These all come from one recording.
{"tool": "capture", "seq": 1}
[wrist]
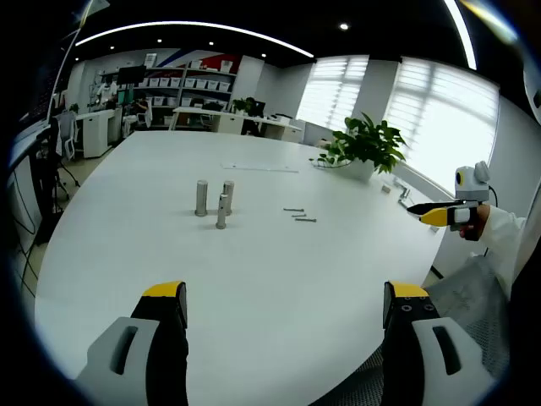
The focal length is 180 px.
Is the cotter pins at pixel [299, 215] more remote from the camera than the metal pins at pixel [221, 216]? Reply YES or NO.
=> YES
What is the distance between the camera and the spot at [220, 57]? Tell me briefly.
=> It's 358.2 cm away.
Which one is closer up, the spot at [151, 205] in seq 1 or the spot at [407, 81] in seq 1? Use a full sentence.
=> It looks like the spot at [151, 205] in seq 1 is nearer.
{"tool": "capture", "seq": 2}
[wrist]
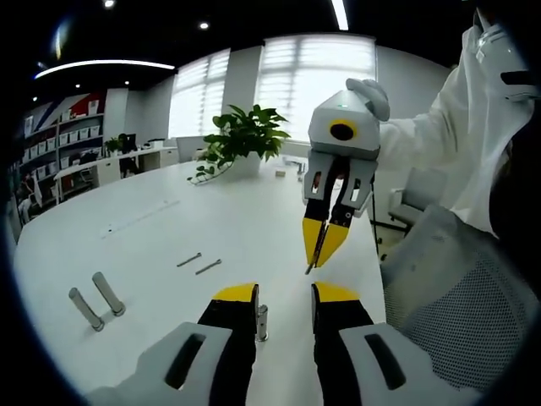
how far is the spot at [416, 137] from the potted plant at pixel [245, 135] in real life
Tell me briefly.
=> Best guess: 68.0 cm.
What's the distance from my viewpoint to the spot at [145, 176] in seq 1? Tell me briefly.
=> About 35.3 cm.
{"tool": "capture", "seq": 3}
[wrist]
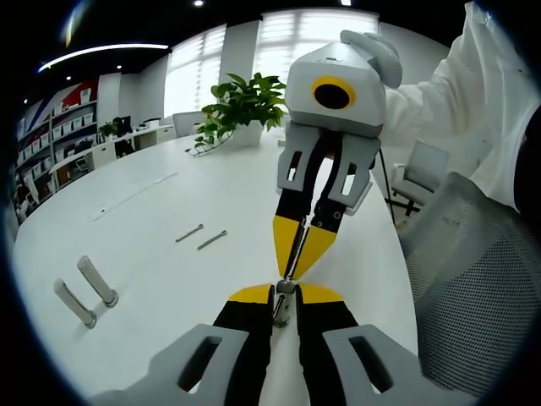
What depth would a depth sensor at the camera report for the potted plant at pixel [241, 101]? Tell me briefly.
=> Its depth is about 64.6 cm.
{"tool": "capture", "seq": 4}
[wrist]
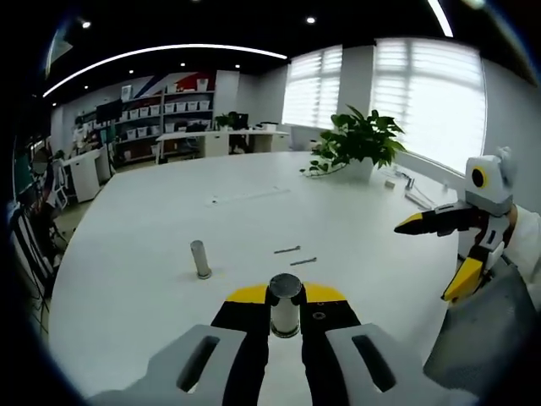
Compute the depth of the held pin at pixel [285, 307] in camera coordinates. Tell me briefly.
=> Somewhere near 10.1 cm.
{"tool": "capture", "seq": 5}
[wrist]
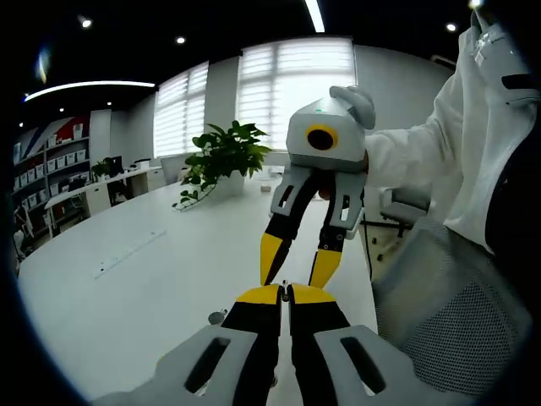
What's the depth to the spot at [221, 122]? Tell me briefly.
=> The spot at [221, 122] sits about 253.6 cm away.
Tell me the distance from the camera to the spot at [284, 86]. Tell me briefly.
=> The camera is 214.5 cm from the spot at [284, 86].
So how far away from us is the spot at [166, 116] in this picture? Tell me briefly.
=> It's about 294.3 cm away.
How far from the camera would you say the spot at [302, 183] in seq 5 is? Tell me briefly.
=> Maybe 17.8 cm.
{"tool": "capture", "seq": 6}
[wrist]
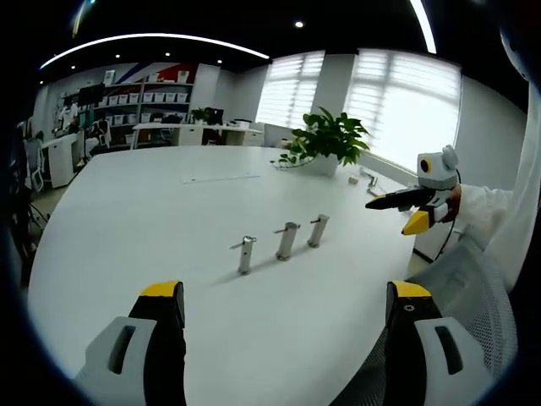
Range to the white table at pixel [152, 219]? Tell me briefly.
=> Roughly 29.1 cm from the viewpoint.
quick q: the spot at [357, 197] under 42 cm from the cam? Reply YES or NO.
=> NO
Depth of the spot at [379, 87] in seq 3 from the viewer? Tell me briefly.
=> Its depth is about 8.0 cm.
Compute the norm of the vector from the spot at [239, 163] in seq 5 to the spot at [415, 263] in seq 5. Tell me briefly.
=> The distance is about 73.0 cm.
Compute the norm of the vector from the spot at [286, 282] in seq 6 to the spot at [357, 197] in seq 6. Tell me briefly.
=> 59.5 cm
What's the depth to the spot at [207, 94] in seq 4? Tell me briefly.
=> It's about 419.6 cm away.
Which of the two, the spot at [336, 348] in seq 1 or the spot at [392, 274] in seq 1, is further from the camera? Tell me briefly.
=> I'd go with the spot at [392, 274] in seq 1.
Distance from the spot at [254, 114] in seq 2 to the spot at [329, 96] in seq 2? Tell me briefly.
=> It's about 184.5 cm.
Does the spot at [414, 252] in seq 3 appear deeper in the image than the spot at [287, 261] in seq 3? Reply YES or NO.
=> YES
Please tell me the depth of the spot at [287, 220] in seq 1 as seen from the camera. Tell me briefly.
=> Maybe 36.2 cm.
